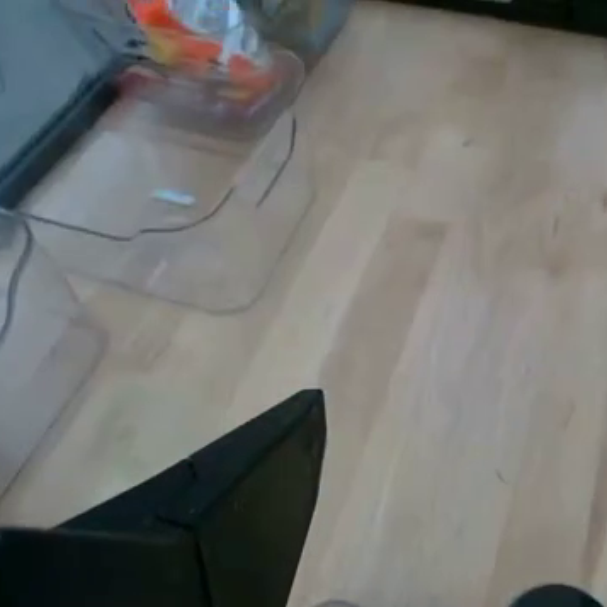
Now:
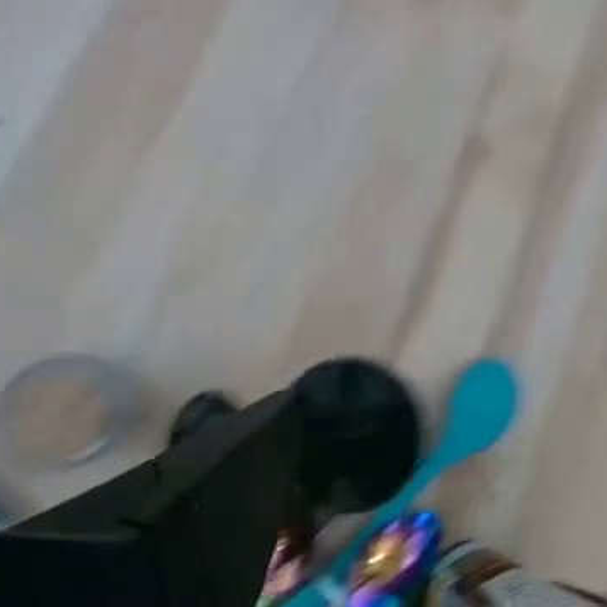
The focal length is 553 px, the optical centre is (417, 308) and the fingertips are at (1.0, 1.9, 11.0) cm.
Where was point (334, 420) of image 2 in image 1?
out of view
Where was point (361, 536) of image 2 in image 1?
out of view
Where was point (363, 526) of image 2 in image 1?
out of view
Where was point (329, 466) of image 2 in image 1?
out of view
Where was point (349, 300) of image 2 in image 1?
[539, 529]
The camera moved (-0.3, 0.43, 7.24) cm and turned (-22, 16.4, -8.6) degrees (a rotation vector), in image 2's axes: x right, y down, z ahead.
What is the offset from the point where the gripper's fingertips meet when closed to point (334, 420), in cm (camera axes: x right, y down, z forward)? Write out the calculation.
In image 1: out of view, so can't triangulate
Estimated depth ~ 16.1 cm
Right of the camera = (x - centre x) * depth / focal length = (334 - 417) * 16.1 / 553 = -2.4 cm
Down from the camera = (y - centre y) * depth / focal length = (420 - 308) * 16.1 / 553 = 3.3 cm
Offset = (right, down, depth) - fingertips = (-2.4, 3.3, 16.1) - (1.0, 1.9, 11.0) = (-3.4, 1.4, 5.1) cm
Would closing now pinch that exact spot? no
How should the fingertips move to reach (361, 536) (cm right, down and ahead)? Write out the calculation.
In image 1: out of view, so can't triangulate
Estimated depth ~ 25.3 cm
Right of the camera = (x - centre x) * depth / focal length = (361 - 417) * 25.3 / 553 = -2.6 cm
Down from the camera = (y - centre y) * depth / focal length = (536 - 308) * 25.3 / 553 = 10.4 cm
Offset = (right, down, depth) - fingertips = (-2.6, 10.4, 25.3) - (1.0, 1.9, 11.0) = (-3.6, 8.5, 14.3) cm
Would closing now pinch that exact spot? no
